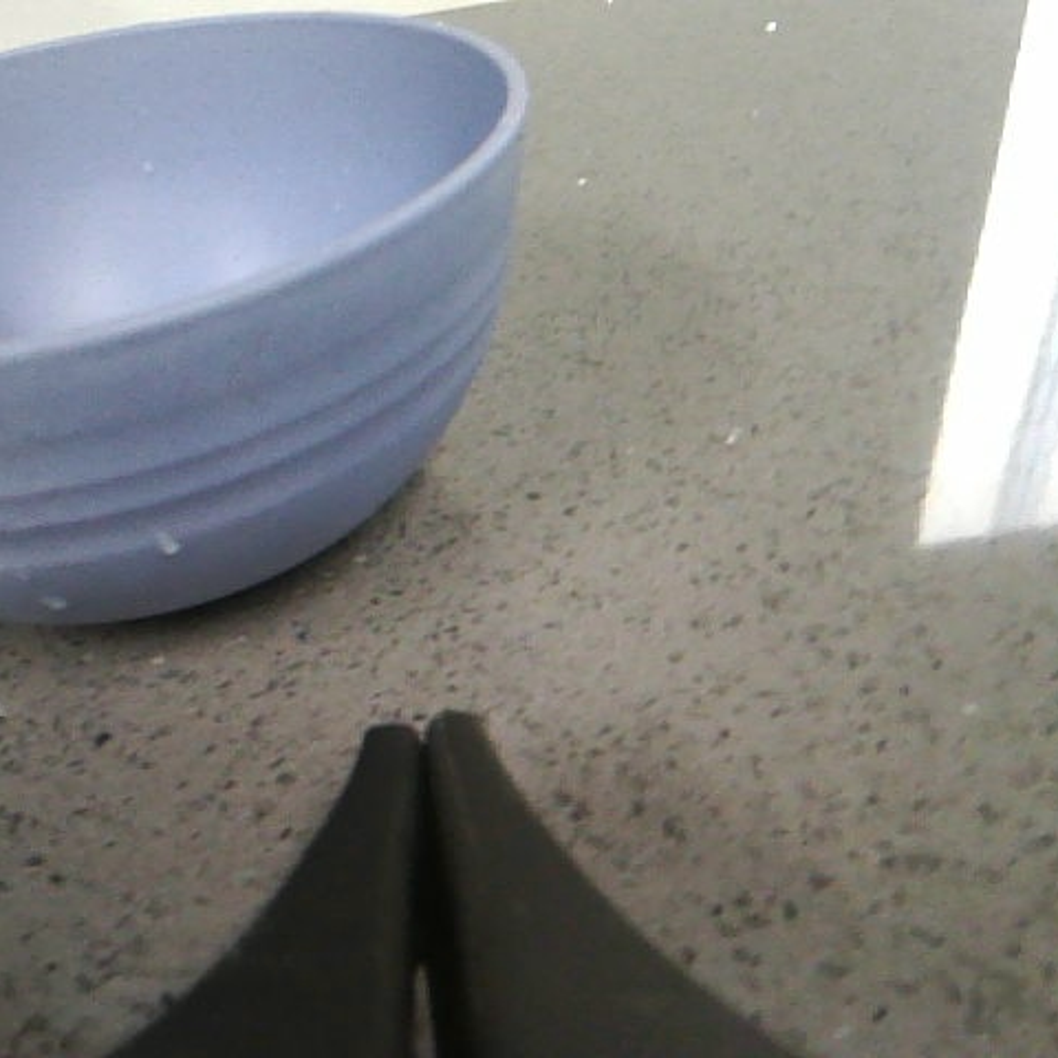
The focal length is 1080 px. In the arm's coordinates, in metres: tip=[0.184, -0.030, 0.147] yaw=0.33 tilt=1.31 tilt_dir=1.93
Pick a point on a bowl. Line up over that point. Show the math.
Bowl: pixel (195, 325)
Going straight down, the gripper lands at: (466, 969)
Error right in the picture ≈ -0.019 m
Error up in the picture ≈ 0.029 m
Picture right, in the arm's axes = (cos(yaw), sin(yaw)) = (cos(0.33), sin(0.33)) = (0.946, 0.324)
Picture up, in the arm's axes = (-sin(yaw), cos(yaw)) = (-0.324, 0.946)
Move = error right · picture right + error up · picture up = -0.019 · (0.946, 0.324) + 0.029 · (-0.324, 0.946) = (-0.027, 0.021) m
New position = tip + move = (0.184, -0.030) + (-0.027, 0.021) = (0.157, -0.009) m
Length of the move = √((-0.027)² + 0.021²) = 0.034 m
Lined up to begin with (within 0.02 m)? 0.034 ≥ 0.02, so no
